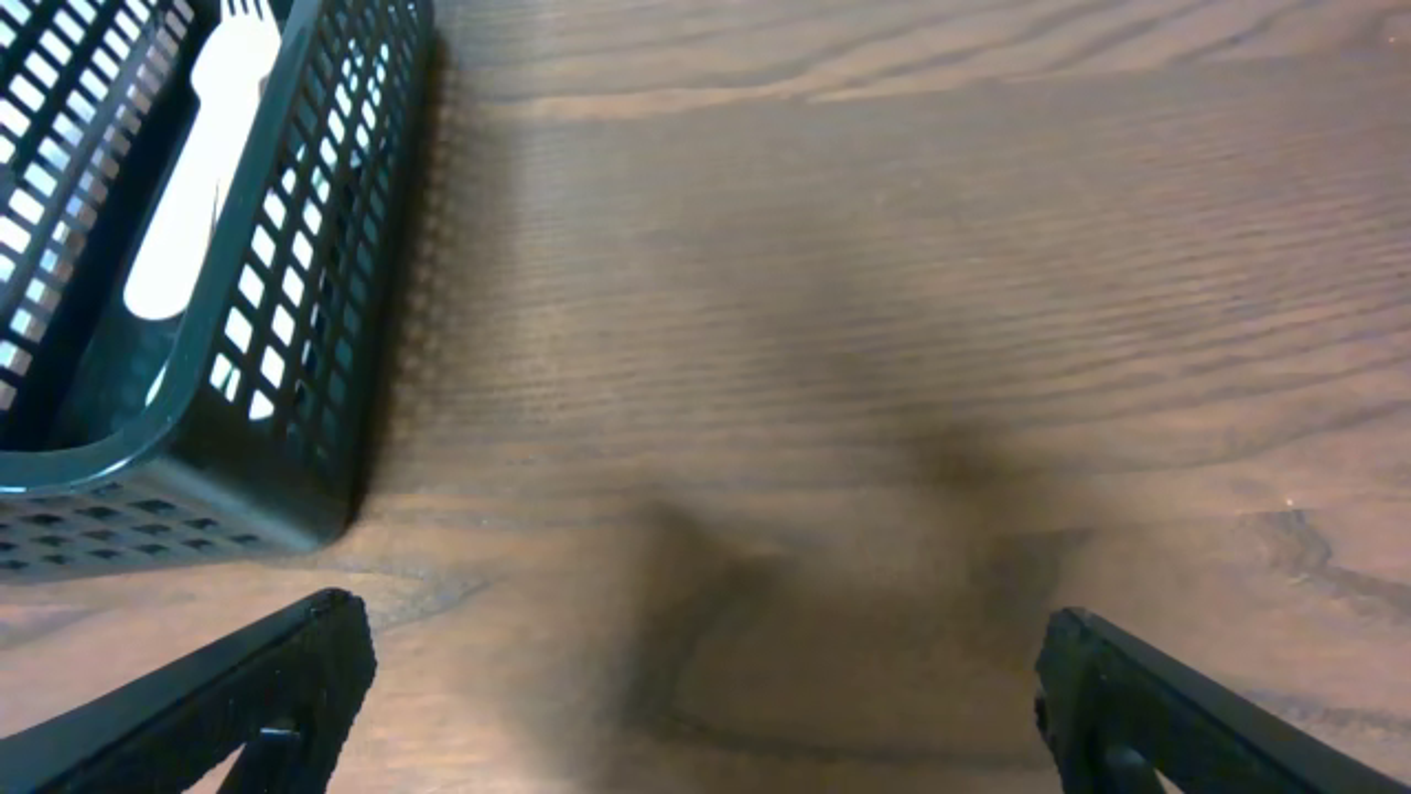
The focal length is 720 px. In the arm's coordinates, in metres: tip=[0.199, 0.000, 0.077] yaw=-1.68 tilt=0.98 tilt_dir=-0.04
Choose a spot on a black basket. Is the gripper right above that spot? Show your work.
Black basket: pixel (184, 422)
Where the gripper would land: (737, 734)
Gap right in the image ≈ -0.102 m
Gap up in the image ≈ 0.046 m
Image right, in the arm's axes = (cos(yaw), sin(yaw)) = (cos(-1.68), sin(-1.68)) = (-0.109, -0.994)
Image up, in the arm's axes = (-sin(yaw), cos(yaw)) = (0.994, -0.109)
Move = gap right × image right + gap up × image up = -0.102 × (-0.109, -0.994) + 0.046 × (0.994, -0.109) = (0.057, 0.096) m
New position = tip + move = (0.199, 0.000) + (0.057, 0.096) = (0.256, 0.096) m
Length of the move = √(0.057² + 0.096²) = 0.112 m
Lined up (within 0.02 m)? 0.112 ≥ 0.02, so no
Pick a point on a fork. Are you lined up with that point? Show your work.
Fork: pixel (237, 56)
Where the gripper would land: (737, 734)
Gap right in the image ≈ -0.211 m
Gap up in the image ≈ 0.266 m
Image right, in the arm's axes = (cos(yaw), sin(yaw)) = (cos(-1.68), sin(-1.68)) = (-0.109, -0.994)
Image up, in the arm's axes = (-sin(yaw), cos(yaw)) = (0.994, -0.109)
Move = gap right × image right + gap up × image up = -0.211 × (-0.109, -0.994) + 0.266 × (0.994, -0.109) = (0.287, 0.181) m
New position = tip + move = (0.199, 0.000) + (0.287, 0.181) = (0.486, 0.181) m
Length of the move = √(0.287² + 0.181²) = 0.339 m
Lined up (within 0.02 m)? 0.339 ≥ 0.02, so no
